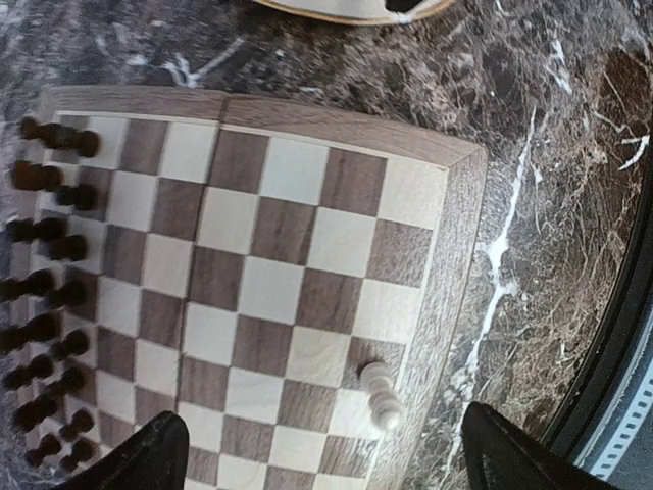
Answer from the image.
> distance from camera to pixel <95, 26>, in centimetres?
19.5 cm
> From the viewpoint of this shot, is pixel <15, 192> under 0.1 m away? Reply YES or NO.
NO
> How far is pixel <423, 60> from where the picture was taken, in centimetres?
19.1 cm
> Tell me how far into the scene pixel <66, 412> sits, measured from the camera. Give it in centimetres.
18.3 cm
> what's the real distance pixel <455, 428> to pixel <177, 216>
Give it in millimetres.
219 mm
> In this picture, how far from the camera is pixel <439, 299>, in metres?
0.174 m
